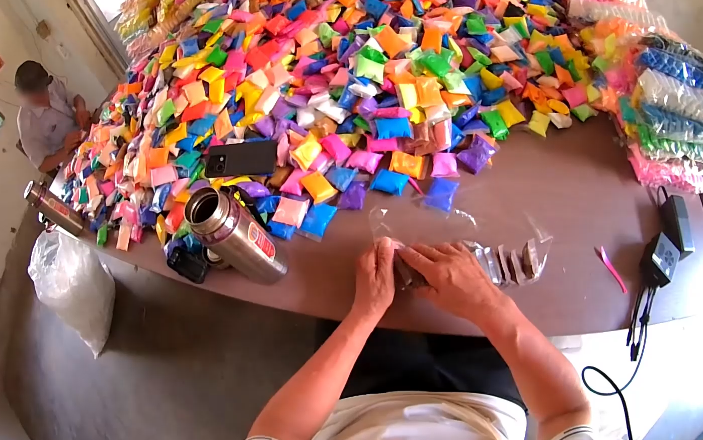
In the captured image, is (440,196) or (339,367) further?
(440,196)

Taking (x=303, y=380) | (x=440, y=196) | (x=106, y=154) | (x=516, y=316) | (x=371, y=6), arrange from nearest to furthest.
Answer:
1. (x=516, y=316)
2. (x=303, y=380)
3. (x=440, y=196)
4. (x=371, y=6)
5. (x=106, y=154)

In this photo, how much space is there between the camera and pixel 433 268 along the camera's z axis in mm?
395

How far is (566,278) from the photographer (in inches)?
17.38

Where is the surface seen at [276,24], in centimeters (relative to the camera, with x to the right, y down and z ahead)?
(-19.2, -50.7, 67.1)

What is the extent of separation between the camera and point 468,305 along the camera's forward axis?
0.36 meters

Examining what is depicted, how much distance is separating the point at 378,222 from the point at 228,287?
1.005 feet

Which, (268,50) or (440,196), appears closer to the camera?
(440,196)

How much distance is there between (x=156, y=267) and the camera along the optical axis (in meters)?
0.57

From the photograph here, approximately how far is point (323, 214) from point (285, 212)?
0.07 metres

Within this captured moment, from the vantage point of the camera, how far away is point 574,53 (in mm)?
577

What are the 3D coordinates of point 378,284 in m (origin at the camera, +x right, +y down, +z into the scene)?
(0.038, 0.090, 0.427)

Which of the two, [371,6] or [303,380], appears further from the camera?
[371,6]

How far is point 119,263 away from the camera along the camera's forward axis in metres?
1.42

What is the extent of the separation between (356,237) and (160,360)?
48.78 inches

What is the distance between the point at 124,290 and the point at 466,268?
1.71 metres

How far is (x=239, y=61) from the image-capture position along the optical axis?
2.163 feet

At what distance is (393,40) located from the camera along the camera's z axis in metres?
0.59

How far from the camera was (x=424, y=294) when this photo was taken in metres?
0.43

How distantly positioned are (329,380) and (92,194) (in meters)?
0.88

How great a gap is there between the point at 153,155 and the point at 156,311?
961 millimetres

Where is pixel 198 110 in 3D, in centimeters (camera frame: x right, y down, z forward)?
(-35.6, -24.9, 62.3)

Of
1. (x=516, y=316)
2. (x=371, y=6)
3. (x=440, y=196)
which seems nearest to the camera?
(x=516, y=316)
